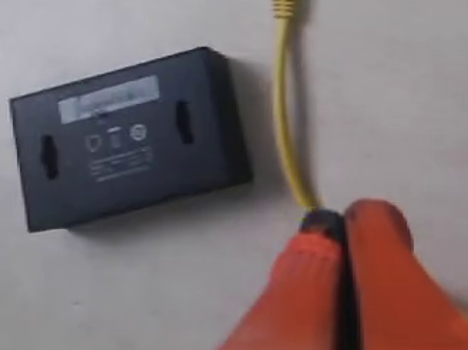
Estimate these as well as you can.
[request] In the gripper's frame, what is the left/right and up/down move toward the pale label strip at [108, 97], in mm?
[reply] It's 88 mm to the left and 28 mm down in the gripper's frame.
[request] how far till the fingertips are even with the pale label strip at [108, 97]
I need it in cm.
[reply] It's 14.8 cm.
